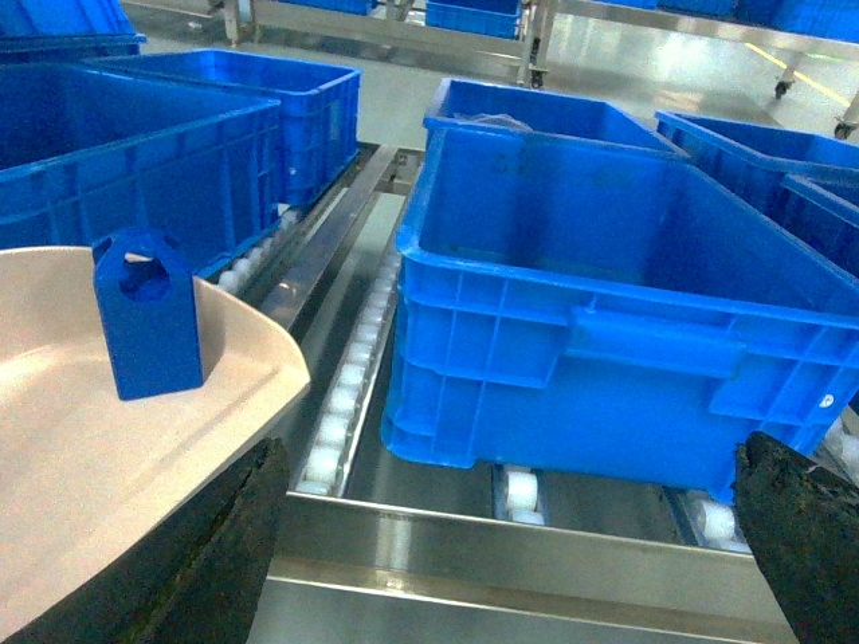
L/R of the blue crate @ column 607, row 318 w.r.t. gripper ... Right
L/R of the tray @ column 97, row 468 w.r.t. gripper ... Left
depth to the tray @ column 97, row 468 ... 0.264 metres
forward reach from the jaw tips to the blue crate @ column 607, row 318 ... 0.200 metres
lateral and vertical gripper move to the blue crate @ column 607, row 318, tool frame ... 0.087 metres right, 0.080 metres down
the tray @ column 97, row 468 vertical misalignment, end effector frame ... 0.121 metres down
